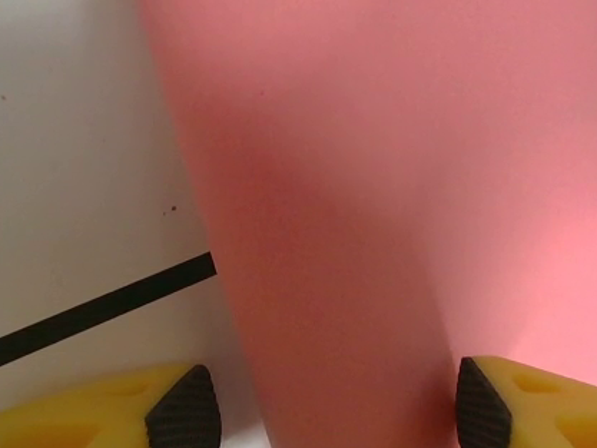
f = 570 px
(1) How far should you strafe to line up with the pink paper at pixel 382,49?
Solution: 0.9cm right
(2) Forward distance along the gripper's axis, fingertips to the pink paper at pixel 382,49?
Solution: 2.3cm
(3) camera image wise should i go up or down to be aiming at the pink paper at pixel 382,49
Solution: Up
